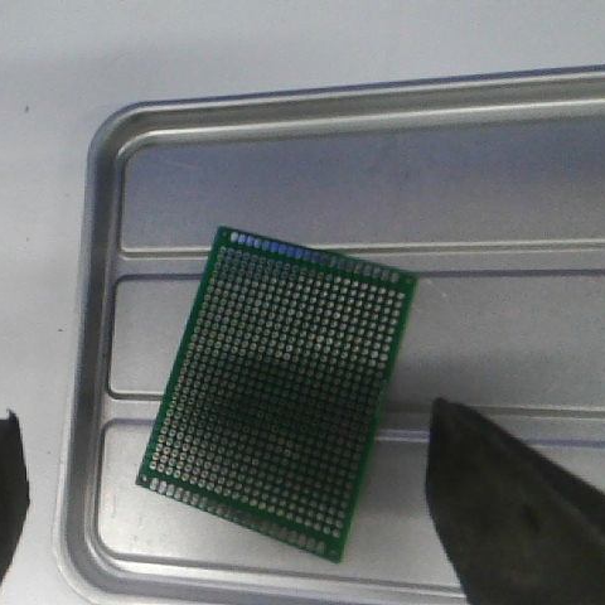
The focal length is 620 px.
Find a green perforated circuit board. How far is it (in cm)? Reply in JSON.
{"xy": [279, 390], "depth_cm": 17.9}
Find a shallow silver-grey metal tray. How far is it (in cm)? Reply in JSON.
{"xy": [98, 378], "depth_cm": 19.1}
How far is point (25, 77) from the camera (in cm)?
22.6
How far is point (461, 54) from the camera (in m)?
0.192
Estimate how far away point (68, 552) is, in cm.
18.4
